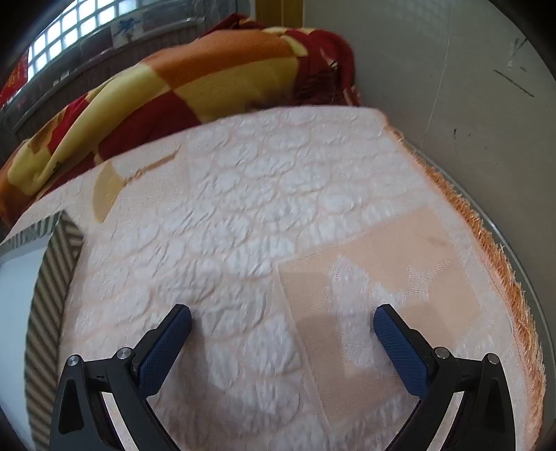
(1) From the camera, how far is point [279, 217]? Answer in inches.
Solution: 4.9 in
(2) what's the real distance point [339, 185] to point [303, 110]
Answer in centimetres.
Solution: 9.2 cm
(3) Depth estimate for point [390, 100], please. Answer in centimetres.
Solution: 21.7 cm
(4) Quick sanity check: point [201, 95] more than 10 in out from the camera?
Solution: no
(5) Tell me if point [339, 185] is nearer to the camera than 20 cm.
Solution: yes
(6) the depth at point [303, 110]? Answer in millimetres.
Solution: 172 mm
